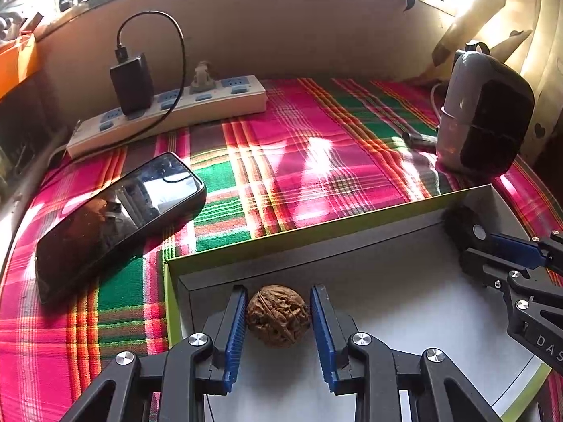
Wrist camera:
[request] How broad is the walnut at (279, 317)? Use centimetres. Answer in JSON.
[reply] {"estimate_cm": 2.8}
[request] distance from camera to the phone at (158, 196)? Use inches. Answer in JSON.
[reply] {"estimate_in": 6.6}
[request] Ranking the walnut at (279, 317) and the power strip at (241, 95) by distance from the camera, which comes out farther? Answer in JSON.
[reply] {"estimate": "power strip"}
